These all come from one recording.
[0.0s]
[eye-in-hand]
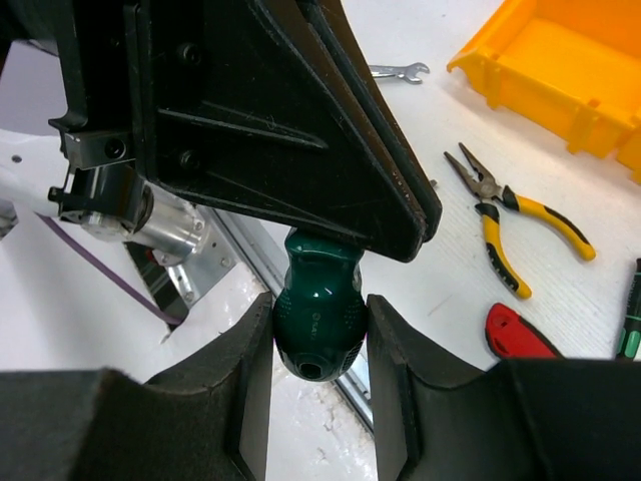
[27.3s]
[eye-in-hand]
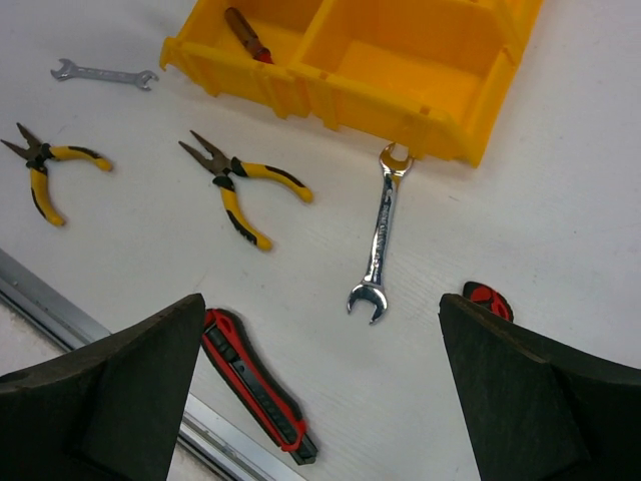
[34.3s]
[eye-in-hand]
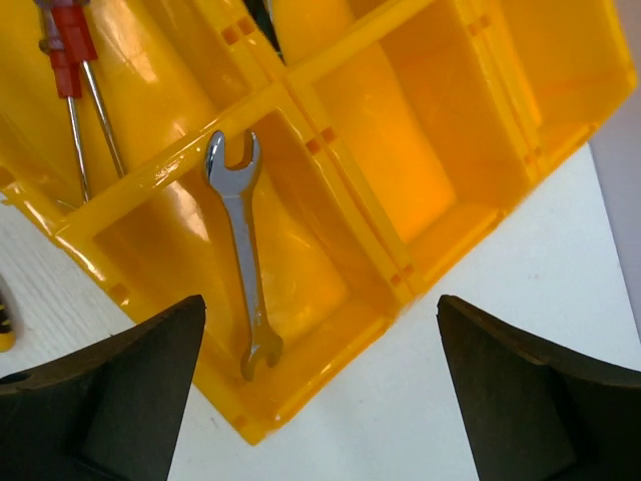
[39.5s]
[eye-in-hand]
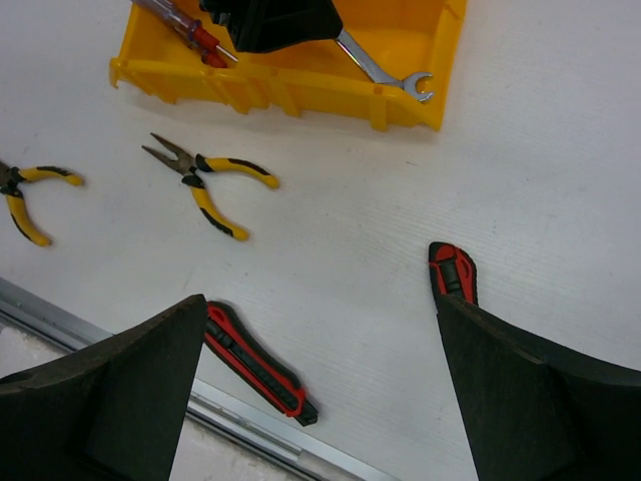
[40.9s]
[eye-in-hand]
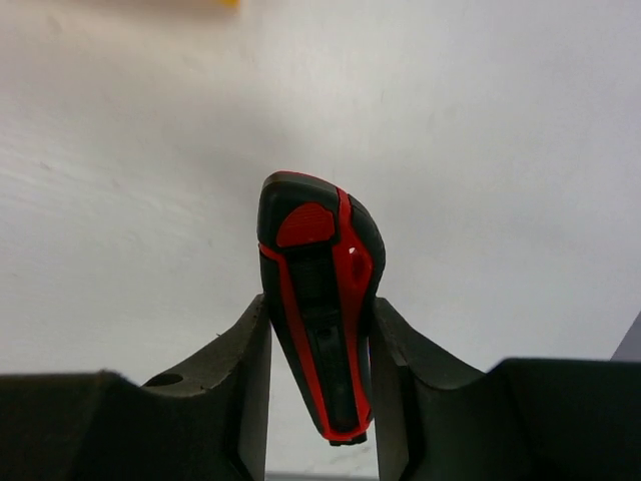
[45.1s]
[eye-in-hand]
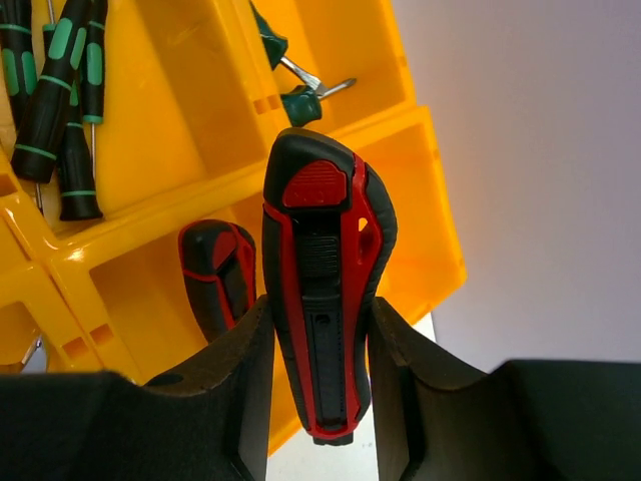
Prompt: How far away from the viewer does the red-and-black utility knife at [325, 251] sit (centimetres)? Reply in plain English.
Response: Approximately 11.1cm.

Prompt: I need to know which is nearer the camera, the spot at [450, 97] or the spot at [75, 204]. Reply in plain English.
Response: It looks like the spot at [75, 204] is nearer.

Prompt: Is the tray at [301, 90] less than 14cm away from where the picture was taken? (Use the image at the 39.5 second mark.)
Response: no

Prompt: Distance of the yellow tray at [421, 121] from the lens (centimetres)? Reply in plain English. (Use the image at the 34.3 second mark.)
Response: 29.7cm.

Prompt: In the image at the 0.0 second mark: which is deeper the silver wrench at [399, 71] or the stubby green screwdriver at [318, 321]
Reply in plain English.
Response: The silver wrench is the more distant one.

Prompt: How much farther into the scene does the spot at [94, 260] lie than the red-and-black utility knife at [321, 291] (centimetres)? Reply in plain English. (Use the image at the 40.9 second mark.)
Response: That's about 10.8cm.

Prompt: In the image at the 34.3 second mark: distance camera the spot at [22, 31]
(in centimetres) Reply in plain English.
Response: 20.6cm or so.

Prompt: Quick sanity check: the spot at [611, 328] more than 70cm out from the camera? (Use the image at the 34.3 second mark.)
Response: no

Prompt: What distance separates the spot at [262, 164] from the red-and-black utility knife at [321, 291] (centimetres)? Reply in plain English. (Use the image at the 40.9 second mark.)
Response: It's about 13.5cm.

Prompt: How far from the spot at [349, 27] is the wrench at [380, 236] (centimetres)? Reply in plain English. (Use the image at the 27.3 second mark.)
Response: approx 21.5cm

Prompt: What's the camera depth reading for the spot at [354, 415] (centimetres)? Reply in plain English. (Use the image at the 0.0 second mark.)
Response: About 36.5cm from the camera.

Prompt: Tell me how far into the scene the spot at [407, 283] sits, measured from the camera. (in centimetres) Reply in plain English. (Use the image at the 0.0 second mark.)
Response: Roughly 38.6cm from the viewpoint.

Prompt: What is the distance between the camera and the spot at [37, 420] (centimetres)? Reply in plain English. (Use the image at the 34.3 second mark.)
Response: Roughly 6.3cm from the viewpoint.

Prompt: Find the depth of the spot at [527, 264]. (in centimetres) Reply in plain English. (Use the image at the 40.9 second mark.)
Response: It's about 30.9cm away.

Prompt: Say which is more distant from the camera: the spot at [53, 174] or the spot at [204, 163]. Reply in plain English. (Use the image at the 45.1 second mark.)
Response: Looks like the spot at [204, 163].

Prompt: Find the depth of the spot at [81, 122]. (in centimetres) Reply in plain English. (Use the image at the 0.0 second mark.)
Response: The spot at [81, 122] sits about 10.9cm away.

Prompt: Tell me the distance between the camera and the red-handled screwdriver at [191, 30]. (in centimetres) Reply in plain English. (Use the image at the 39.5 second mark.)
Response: Depth: 39.6cm.

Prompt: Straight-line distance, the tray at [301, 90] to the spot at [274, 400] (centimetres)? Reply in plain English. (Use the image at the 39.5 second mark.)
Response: It comes to 27.6cm.

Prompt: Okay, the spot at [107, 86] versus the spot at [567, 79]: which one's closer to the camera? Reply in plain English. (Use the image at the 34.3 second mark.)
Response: The spot at [107, 86] sits closer.

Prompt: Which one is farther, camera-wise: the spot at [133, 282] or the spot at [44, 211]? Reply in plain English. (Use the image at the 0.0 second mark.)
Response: It would be the spot at [133, 282].

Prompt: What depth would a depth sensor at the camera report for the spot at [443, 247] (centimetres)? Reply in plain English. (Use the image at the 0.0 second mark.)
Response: The camera is 38.2cm from the spot at [443, 247].

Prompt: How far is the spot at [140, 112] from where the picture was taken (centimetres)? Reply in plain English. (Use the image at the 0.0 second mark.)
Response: Estimated at 10.9cm.

